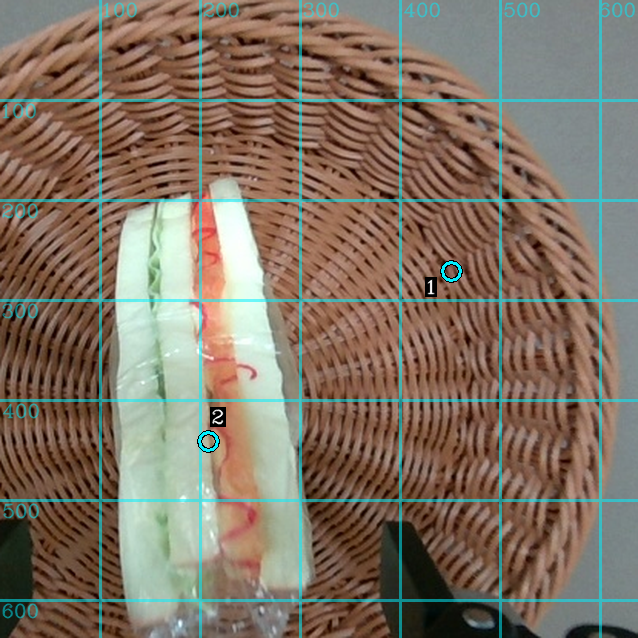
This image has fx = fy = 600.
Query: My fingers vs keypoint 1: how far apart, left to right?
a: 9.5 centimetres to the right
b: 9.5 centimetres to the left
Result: a
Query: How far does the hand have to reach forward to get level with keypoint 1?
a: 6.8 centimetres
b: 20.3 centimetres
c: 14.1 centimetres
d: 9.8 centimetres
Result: d
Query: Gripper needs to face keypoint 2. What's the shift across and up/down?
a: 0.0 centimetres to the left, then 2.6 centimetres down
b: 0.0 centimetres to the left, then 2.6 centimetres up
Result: b
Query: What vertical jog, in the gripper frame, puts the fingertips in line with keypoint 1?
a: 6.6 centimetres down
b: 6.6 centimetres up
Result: b
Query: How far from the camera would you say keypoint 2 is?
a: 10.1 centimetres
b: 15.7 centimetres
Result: b
